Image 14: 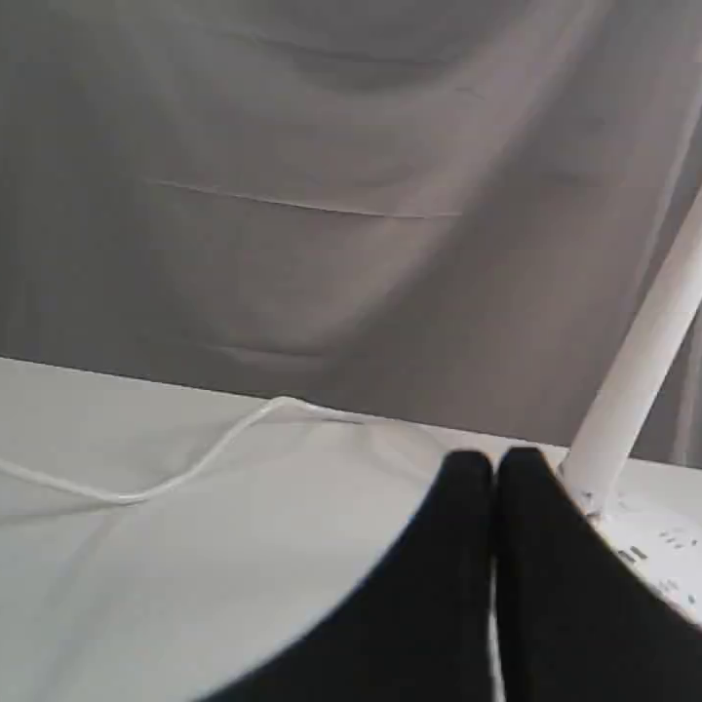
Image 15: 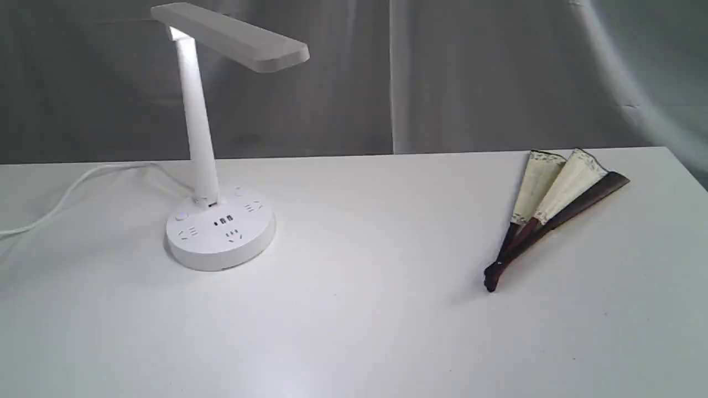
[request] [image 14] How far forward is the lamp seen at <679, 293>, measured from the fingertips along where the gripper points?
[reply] roughly 0.343 m
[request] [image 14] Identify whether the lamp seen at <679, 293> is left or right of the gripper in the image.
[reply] right
